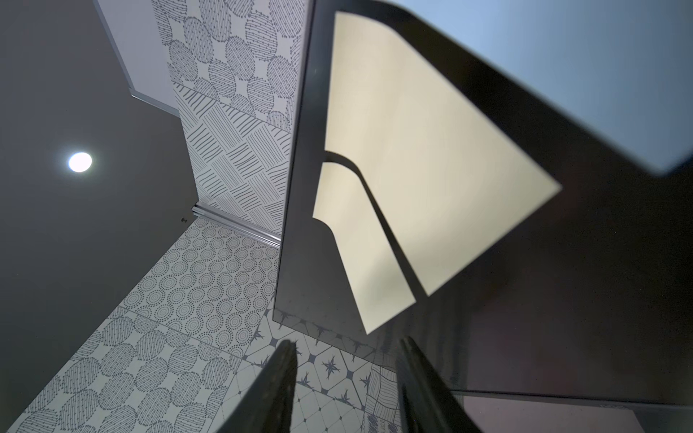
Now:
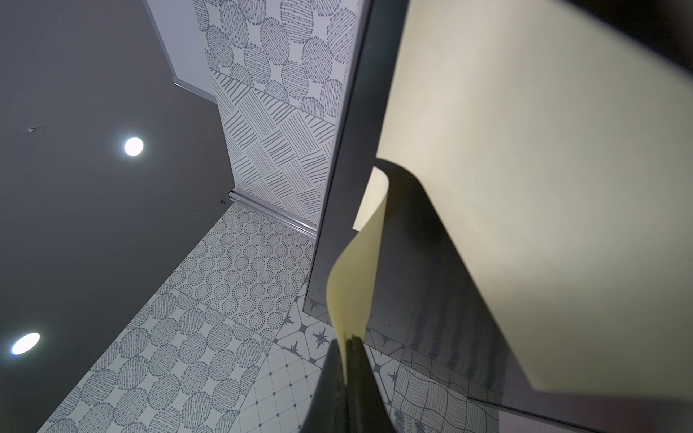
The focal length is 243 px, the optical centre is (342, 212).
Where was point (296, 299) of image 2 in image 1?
[265, 312]
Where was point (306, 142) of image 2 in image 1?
[273, 154]
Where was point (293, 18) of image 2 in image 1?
[257, 38]
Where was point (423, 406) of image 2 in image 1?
[395, 407]
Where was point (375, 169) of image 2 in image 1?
[326, 164]
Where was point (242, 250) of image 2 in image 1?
[208, 265]
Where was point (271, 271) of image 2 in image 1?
[239, 286]
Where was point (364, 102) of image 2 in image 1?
[309, 105]
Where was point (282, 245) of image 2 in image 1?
[250, 258]
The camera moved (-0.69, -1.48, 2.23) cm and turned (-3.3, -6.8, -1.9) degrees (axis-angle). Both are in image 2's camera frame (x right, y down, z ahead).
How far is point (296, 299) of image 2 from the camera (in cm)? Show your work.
Same point in image 1: (265, 312)
Lens distortion: small
Corrected for the turn = (265, 312) rotated by (3.3, 6.8, 1.9) degrees = (294, 291)
Parallax in y = 291 - 299 = -8 px, too small to triangulate
Depth by eye ≈ 70.3 cm
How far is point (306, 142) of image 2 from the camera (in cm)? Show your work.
Same point in image 1: (273, 154)
Lens distortion: small
Corrected for the turn = (273, 154) rotated by (3.3, 6.8, 1.9) degrees = (305, 139)
Parallax in y = 139 - 142 = -3 px, too small to triangulate
Depth by eye ≈ 58.2 cm
